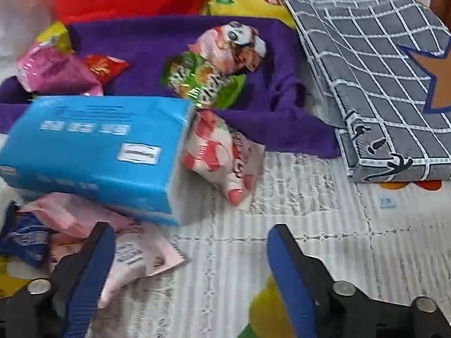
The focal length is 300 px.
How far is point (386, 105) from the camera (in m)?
0.24
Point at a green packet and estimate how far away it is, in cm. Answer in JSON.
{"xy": [190, 76], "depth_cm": 27.5}
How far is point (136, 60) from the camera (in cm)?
37.7
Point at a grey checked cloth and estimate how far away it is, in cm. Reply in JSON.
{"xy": [355, 32], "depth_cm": 33.9}
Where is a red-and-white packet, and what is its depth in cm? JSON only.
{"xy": [217, 151], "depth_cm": 21.3}
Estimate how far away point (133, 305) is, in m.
0.18
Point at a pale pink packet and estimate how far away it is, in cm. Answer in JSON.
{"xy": [69, 214], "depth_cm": 17.0}
